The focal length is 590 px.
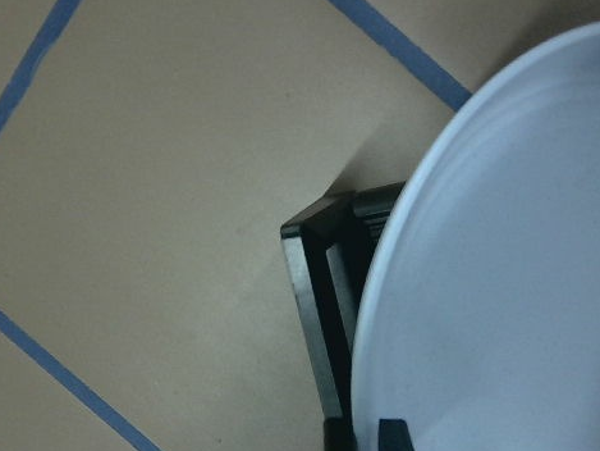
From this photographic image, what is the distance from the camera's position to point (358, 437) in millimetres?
153

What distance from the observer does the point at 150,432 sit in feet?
1.002

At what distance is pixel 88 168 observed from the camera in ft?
0.931

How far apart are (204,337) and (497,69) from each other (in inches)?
7.02

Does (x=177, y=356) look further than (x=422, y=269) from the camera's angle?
Yes

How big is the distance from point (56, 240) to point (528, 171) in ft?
0.734

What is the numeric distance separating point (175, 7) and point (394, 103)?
10.3 centimetres

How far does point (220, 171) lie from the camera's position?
10.61 inches

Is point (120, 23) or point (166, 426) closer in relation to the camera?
point (120, 23)

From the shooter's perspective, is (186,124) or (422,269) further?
(186,124)

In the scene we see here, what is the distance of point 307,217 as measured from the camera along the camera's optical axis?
19.8cm

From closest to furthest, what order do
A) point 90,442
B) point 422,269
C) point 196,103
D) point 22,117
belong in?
point 422,269 < point 196,103 < point 22,117 < point 90,442

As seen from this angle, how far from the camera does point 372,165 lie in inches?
9.98

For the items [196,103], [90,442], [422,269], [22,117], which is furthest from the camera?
[90,442]

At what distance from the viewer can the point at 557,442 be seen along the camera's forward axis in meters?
0.198

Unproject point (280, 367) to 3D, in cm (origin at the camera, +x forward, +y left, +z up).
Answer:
(28.2, 0.9, -6.8)

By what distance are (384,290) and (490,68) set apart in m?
0.126

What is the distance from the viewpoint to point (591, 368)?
19.8cm

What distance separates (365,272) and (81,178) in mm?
147

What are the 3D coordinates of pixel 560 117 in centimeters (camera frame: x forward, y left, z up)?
(17.1, -7.6, 3.1)

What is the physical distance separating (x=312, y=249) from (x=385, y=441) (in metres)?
0.068

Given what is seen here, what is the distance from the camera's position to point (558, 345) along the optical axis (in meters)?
0.194

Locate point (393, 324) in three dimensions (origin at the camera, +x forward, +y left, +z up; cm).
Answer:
(17.0, -2.7, -2.9)
